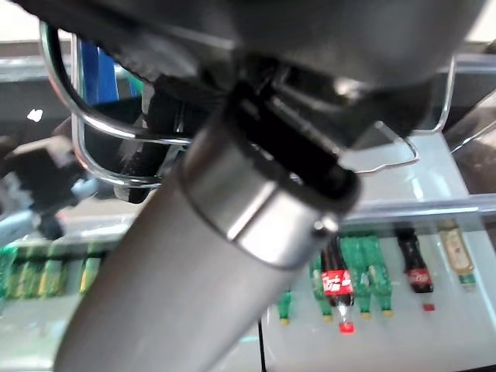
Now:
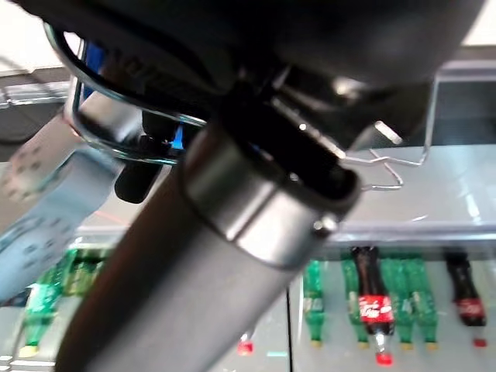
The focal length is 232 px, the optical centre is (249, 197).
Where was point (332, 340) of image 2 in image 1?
[299, 317]
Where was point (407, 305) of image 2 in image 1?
[364, 278]
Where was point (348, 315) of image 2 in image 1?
[313, 292]
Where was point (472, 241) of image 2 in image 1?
[419, 217]
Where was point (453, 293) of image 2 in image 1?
[404, 265]
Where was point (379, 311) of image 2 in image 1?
[340, 284]
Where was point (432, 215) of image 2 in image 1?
[385, 195]
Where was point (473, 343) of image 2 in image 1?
[423, 308]
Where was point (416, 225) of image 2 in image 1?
[371, 203]
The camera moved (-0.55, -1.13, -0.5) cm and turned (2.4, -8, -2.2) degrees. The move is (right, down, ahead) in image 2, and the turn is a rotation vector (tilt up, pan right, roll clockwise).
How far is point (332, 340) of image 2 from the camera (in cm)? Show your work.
In image 1: (299, 317)
Lens distortion: small
Without the rotation = (299, 317) rotated by (-2.4, 8, 2.2) degrees = (331, 337)
Disparity in y = 337 - 340 = -3 px, too small to triangulate
Depth ≈ 64.8 cm
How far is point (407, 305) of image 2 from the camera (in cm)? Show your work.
In image 1: (364, 278)
Lens distortion: small
Without the rotation = (364, 278) rotated by (-2.4, 8, 2.2) degrees = (406, 302)
Disparity in y = 302 - 305 = -3 px, too small to triangulate
Depth ≈ 61.3 cm
